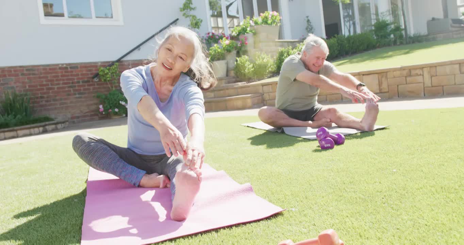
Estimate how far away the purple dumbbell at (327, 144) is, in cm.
330.5
